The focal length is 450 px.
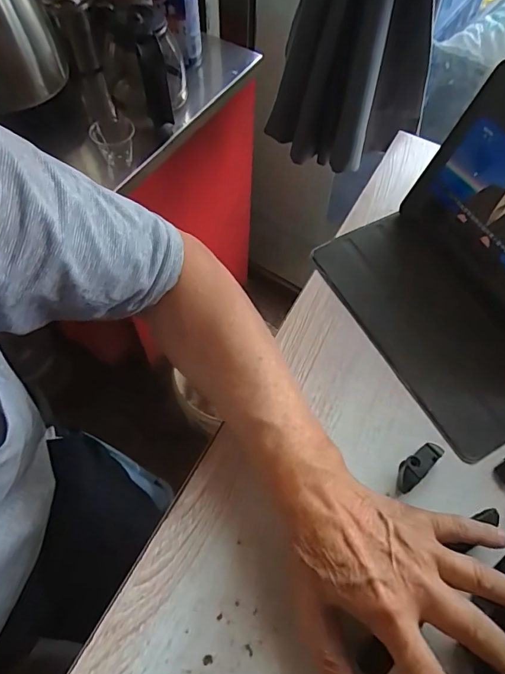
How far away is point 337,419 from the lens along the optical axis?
0.386 metres

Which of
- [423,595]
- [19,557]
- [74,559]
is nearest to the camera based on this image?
[423,595]

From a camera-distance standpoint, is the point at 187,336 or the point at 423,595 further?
the point at 187,336

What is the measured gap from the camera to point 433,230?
45.8 centimetres

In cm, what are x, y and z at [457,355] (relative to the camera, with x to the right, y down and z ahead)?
(19.4, 1.8, 41.9)

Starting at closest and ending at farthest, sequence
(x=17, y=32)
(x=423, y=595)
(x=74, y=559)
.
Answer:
1. (x=423, y=595)
2. (x=74, y=559)
3. (x=17, y=32)

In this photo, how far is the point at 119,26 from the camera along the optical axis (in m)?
0.538

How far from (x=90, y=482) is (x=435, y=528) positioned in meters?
0.374

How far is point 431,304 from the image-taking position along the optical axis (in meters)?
0.438

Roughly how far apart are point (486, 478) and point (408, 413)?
0.080 meters

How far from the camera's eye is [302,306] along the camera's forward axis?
43.8 cm

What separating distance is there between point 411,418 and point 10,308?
1.054ft

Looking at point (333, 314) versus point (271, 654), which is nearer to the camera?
point (271, 654)

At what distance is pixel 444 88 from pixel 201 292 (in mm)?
592

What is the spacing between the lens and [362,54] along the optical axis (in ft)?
1.611

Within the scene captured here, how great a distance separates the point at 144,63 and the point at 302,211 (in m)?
0.791

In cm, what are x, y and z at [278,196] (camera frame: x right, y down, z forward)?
(7.6, -40.4, 129.5)

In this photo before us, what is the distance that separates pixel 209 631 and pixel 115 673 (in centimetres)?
6.5

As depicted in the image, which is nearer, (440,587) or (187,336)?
(440,587)

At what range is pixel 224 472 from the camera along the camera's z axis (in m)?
0.360

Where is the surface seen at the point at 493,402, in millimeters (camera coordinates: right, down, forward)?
(216, 59, 398)

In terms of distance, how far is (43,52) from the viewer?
57.2 centimetres

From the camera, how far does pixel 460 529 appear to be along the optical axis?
31.1 centimetres
